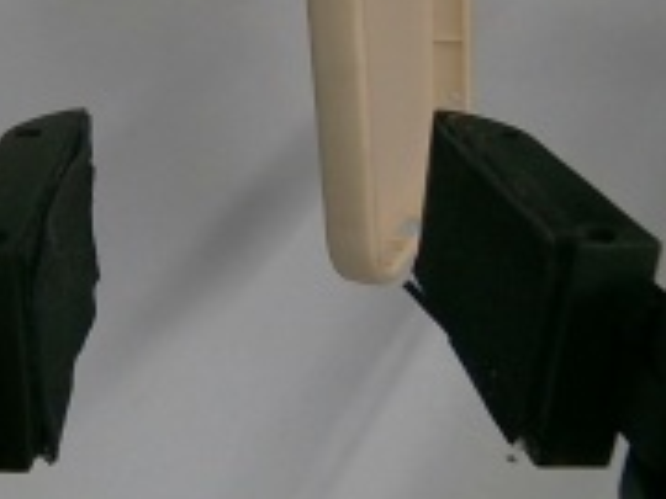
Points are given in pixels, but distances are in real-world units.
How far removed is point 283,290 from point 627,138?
0.18m

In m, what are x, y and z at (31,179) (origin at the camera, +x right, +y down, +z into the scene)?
(-0.033, -0.008, 0.084)

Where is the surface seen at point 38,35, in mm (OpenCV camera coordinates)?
(-104, -76, 269)

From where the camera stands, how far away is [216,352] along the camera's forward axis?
25.7 cm

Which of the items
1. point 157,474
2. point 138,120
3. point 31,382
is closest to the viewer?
point 31,382

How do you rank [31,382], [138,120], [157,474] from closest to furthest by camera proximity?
[31,382], [157,474], [138,120]

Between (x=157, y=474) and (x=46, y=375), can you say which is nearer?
(x=46, y=375)

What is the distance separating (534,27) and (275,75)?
0.439 ft

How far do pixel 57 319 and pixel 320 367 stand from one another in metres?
0.19

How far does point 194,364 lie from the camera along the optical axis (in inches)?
9.94

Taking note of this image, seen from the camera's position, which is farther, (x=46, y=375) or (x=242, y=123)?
(x=242, y=123)

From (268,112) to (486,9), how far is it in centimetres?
12.5

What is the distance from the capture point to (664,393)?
0.08 meters

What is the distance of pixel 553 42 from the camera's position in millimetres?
371

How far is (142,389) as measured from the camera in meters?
0.24

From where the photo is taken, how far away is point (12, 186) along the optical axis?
3.27 inches

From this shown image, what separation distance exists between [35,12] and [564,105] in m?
0.22

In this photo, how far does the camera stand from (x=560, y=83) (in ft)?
1.19

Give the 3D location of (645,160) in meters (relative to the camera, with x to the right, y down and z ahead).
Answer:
(0.132, -0.039, 0.367)

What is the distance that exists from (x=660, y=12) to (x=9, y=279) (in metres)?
0.40

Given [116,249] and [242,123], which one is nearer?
[116,249]

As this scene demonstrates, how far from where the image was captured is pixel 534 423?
87 mm

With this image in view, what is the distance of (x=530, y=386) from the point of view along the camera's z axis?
0.09m
